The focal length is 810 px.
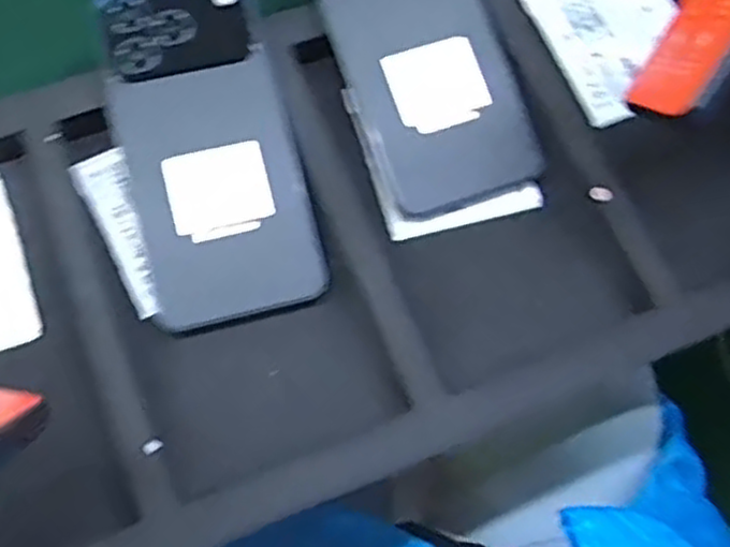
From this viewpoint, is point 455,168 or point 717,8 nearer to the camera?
point 717,8

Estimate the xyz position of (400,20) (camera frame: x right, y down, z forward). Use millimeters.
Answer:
(16, -122, 390)

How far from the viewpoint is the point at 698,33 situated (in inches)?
12.77

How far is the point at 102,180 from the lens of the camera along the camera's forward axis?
37.5cm

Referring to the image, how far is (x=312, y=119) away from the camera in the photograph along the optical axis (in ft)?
1.235

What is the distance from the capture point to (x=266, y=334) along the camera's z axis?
0.358 meters

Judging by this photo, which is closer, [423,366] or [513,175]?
[423,366]

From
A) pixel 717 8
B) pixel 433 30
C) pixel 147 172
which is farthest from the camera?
pixel 433 30

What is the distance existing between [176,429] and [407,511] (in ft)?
1.146

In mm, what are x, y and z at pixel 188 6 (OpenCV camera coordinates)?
(-83, -125, 370)

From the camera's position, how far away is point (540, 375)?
14.52 inches

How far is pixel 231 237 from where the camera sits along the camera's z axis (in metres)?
0.358

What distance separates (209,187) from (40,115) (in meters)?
0.087

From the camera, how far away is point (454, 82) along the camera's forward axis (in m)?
0.390

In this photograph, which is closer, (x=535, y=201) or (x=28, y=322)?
(x=28, y=322)

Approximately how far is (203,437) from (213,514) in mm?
33

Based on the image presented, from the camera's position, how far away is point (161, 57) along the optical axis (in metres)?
0.364

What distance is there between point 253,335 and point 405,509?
0.334 m

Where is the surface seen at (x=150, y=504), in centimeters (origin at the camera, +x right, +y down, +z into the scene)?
(-8.5, 9.0, 31.4)

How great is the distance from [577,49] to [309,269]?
189 millimetres

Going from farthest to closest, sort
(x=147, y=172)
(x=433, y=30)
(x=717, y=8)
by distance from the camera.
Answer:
(x=433, y=30) → (x=147, y=172) → (x=717, y=8)

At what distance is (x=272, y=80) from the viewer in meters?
0.378

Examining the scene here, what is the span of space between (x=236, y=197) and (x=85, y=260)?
7.2 centimetres
